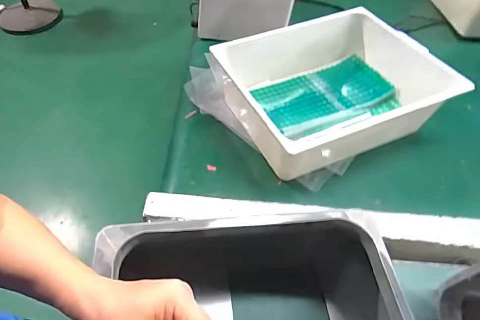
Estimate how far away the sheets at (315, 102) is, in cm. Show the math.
Edges: (271, 120), (389, 81)
Physical size ~ 25.3 cm
Size in pixels = sqrt((389 - 271)**2 + (120 - 81)**2) = 124 px
Focal length ~ 340 px
Depth = focal length * physical size / size in pixels = 340 * 25.3 / 124 = 69.4 cm
